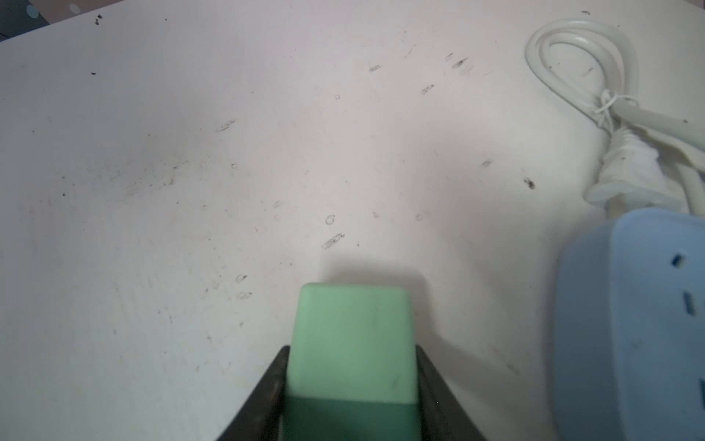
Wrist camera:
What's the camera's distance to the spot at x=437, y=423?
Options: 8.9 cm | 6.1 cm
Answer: 6.1 cm
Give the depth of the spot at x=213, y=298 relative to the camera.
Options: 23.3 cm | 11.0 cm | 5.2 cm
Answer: 11.0 cm
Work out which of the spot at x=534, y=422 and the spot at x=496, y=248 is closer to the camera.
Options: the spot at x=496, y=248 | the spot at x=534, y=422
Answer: the spot at x=534, y=422
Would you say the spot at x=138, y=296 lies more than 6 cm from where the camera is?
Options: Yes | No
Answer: Yes
